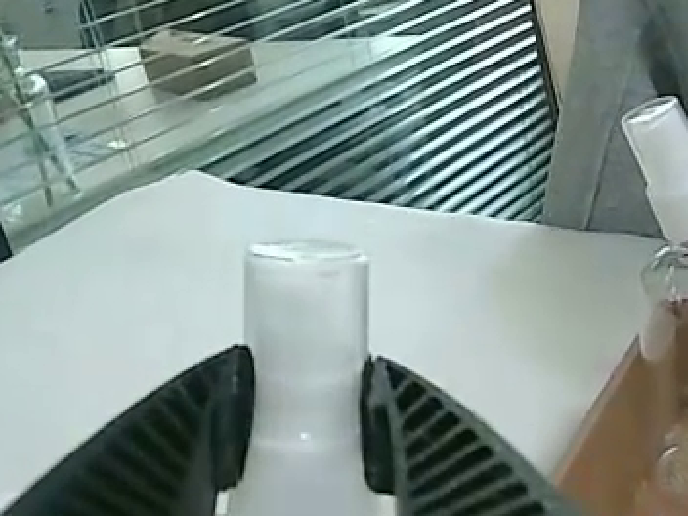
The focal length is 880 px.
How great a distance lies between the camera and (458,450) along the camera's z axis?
0.112 m

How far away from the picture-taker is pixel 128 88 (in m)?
0.969

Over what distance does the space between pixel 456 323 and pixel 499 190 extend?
3.357ft

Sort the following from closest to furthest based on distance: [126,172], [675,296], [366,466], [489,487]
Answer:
1. [489,487]
2. [366,466]
3. [675,296]
4. [126,172]

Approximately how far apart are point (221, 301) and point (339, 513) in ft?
1.549

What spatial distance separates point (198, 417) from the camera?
115 millimetres

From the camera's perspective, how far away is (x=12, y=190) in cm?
87.5

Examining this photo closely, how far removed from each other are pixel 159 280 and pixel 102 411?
161mm

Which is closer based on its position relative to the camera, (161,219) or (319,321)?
(319,321)

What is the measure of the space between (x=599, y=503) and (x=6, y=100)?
0.720 metres

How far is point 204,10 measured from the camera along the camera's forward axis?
1039 mm

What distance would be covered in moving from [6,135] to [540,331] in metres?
0.602

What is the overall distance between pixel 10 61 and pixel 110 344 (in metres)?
0.425

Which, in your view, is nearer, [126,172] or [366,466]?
[366,466]

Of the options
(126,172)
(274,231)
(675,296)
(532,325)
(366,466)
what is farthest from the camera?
(126,172)

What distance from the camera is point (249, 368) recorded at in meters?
0.135

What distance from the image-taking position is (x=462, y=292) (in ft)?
1.785

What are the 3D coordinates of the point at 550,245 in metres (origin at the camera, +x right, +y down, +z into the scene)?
(0.133, -0.008, 0.571)

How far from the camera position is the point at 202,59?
3.418ft

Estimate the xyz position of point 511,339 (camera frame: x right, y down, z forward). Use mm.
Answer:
(92, 45, 486)

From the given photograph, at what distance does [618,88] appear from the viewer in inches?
20.68

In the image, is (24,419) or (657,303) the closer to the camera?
(657,303)

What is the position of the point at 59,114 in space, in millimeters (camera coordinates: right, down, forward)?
(-295, -149, 910)
